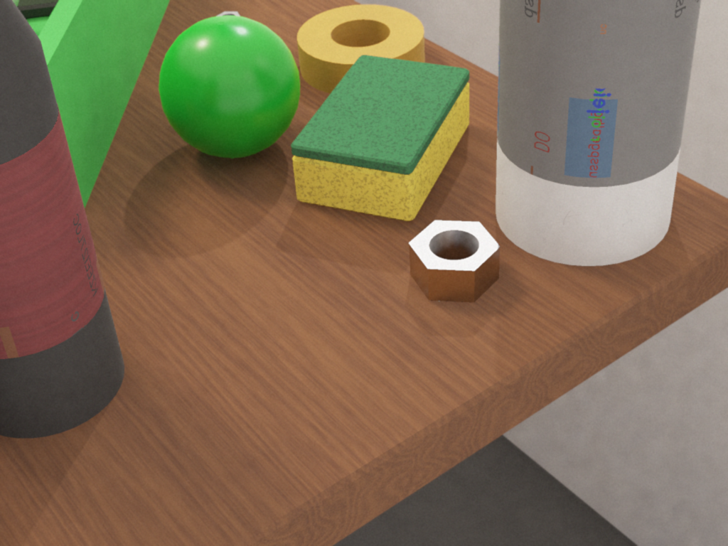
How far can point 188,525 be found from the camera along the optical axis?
383mm

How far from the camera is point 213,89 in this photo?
511mm

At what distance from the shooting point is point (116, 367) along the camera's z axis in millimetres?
432

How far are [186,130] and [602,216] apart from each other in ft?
0.639

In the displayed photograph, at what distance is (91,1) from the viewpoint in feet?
1.786

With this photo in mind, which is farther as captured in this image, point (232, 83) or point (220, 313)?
point (232, 83)

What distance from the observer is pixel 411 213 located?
50.4cm

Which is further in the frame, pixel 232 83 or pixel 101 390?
pixel 232 83

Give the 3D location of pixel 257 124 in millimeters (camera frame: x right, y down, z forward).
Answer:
(-49, -68, 522)

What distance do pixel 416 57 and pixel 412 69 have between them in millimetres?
51

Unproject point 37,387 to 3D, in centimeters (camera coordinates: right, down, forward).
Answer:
(-11.5, 4.1, 40.4)

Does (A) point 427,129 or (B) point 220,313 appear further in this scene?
(A) point 427,129

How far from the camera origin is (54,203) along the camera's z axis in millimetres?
372

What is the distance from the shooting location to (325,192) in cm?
51.3

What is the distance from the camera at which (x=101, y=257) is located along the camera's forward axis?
19.72 inches

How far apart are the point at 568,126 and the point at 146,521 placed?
21.3 centimetres

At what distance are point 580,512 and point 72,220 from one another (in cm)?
112.3
